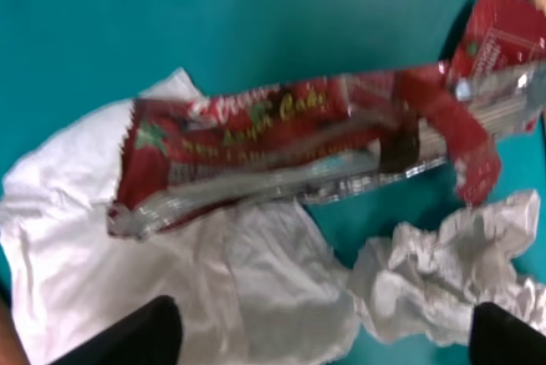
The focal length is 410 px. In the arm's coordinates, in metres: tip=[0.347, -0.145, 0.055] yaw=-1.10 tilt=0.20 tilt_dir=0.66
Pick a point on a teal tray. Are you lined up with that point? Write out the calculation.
Teal tray: at (65, 25)
Spot straight below the gripper: (330, 228)
Offset right in the image ≈ -0.090 m
Offset up in the image ≈ 0.070 m
Image right, in the arm's axes = (cos(yaw), sin(yaw)) = (cos(-1.10), sin(-1.10)) = (0.454, -0.891)
Image up, in the arm's axes = (-sin(yaw), cos(yaw)) = (0.891, 0.454)
Move = offset right × image right + offset up × image up = -0.090 × (0.454, -0.891) + 0.070 × (0.891, 0.454) = (0.022, 0.112) m
Goal = tip + move = (0.347, -0.145) + (0.022, 0.112) = (0.369, -0.033) m
Length of the move = √(0.022² + 0.112²) = 0.114 m
Lined up (within 0.02 m)? 0.114 ≥ 0.02, so no
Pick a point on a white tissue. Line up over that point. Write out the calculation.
White tissue: at (427, 274)
Spot straight below the gripper: (330, 228)
Offset right in the image ≈ 0.033 m
Offset up in the image ≈ -0.010 m
Image right, in the arm's axes = (cos(yaw), sin(yaw)) = (cos(-1.10), sin(-1.10)) = (0.454, -0.891)
Image up, in the arm's axes = (-sin(yaw), cos(yaw)) = (0.891, 0.454)
Move = offset right × image right + offset up × image up = 0.033 × (0.454, -0.891) + (-0.010) × (0.891, 0.454) = (0.006, -0.034) m
Goal = tip + move = (0.347, -0.145) + (0.006, -0.034) = (0.353, -0.179) m
Length of the move = √(0.006² + (-0.034)²) = 0.035 m
Already lined up (within 0.02 m)? 0.035 ≥ 0.02, so no
